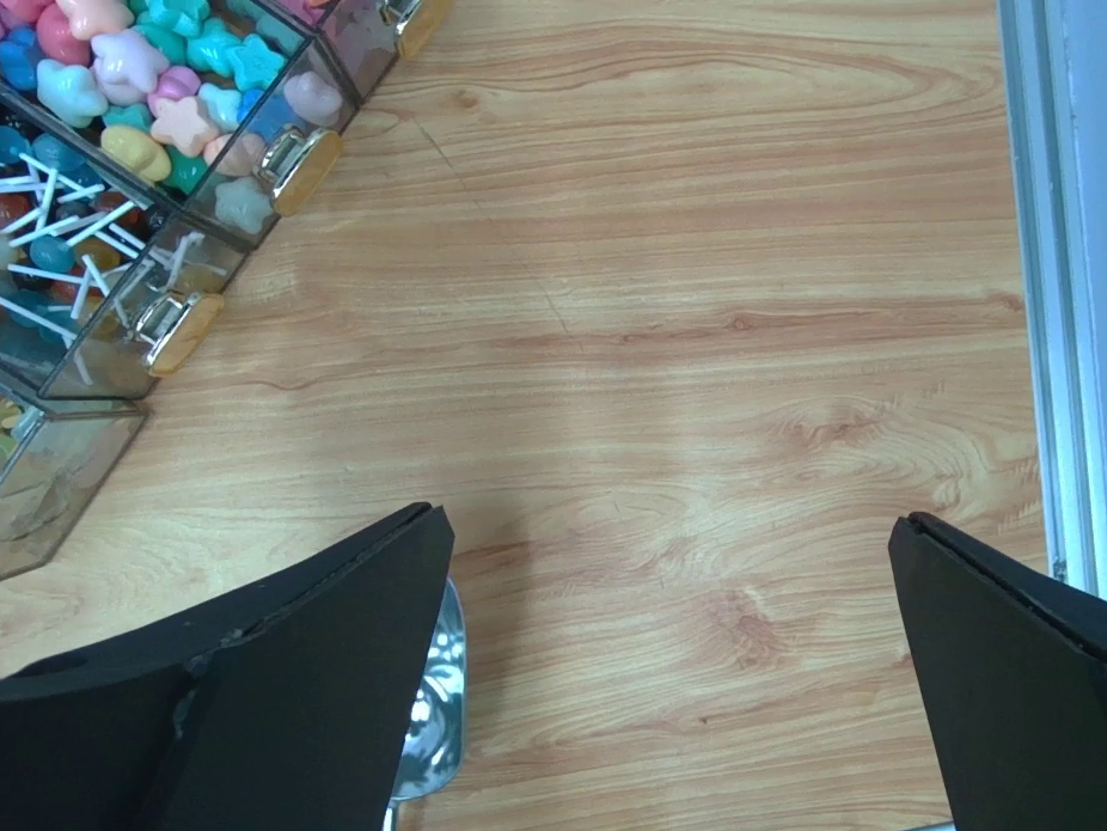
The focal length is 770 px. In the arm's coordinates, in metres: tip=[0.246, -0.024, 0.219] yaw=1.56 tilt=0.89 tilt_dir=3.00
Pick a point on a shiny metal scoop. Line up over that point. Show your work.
Shiny metal scoop: at (438, 715)
Where the gripper would land: (603, 463)
Error right in the image: about -0.072 m
Error up in the image: about -0.101 m
Image right, in the arm's axes = (cos(yaw), sin(yaw)) = (cos(1.56), sin(1.56)) = (0.011, 1.000)
Image up, in the arm's axes = (-sin(yaw), cos(yaw)) = (-1.000, 0.011)
Move = error right * image right + error up * image up = -0.072 * (0.011, 1.000) + (-0.101) * (-1.000, 0.011) = (0.100, -0.073) m
Target = tip + move = (0.246, -0.024) + (0.100, -0.073) = (0.346, -0.097) m
Distance to move = sqrt(0.100^2 + (-0.073)^2) = 0.124 m
Lined up to begin with (within 0.02 m)? 0.124 >= 0.02, so no
